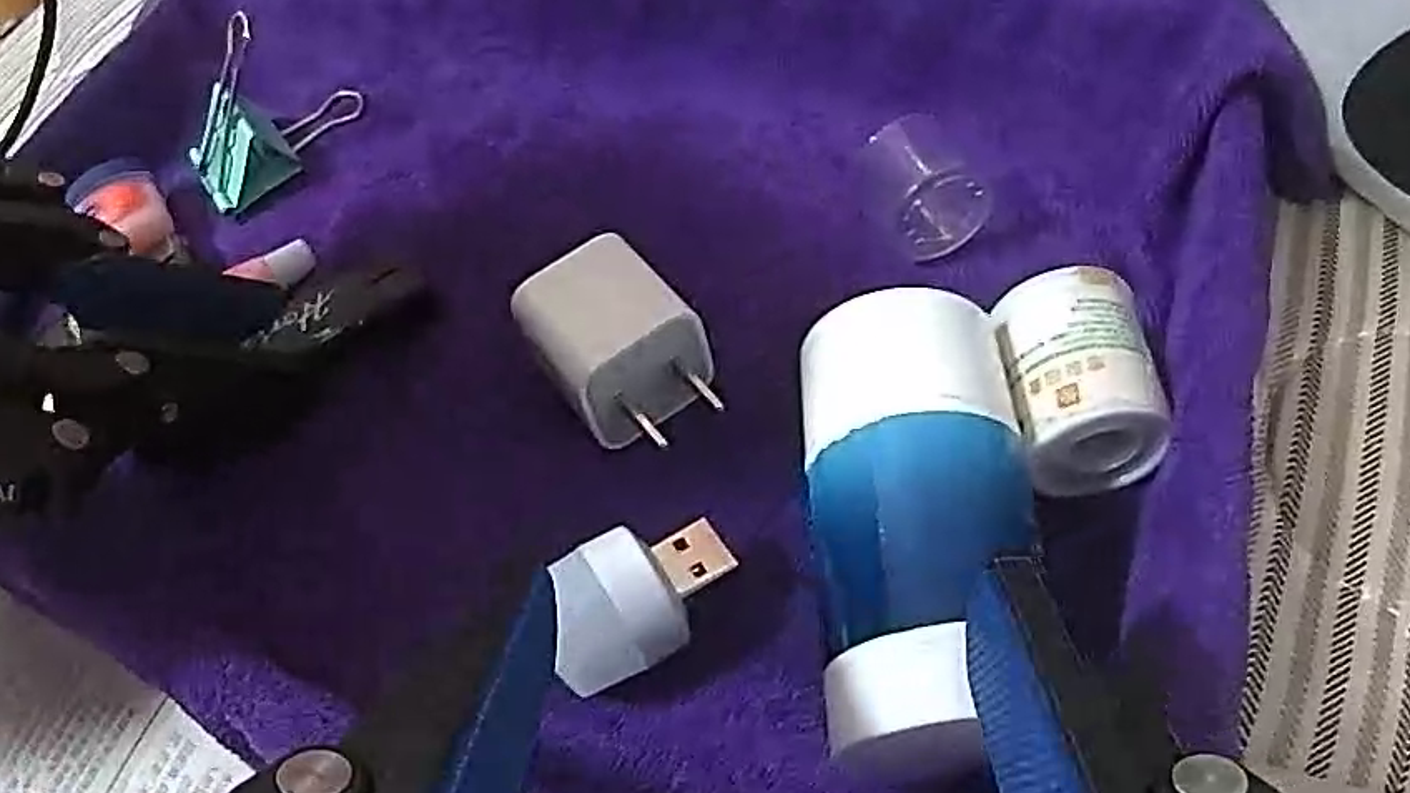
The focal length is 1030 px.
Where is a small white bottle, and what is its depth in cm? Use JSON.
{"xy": [1084, 379], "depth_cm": 16.2}
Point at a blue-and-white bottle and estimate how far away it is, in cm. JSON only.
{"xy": [910, 521], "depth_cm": 14.4}
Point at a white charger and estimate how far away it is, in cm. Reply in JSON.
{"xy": [611, 354], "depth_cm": 18.1}
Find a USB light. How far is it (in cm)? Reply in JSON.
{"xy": [627, 587], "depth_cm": 15.6}
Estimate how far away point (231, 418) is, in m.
0.191
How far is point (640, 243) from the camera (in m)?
0.234
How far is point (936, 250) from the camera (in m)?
0.218
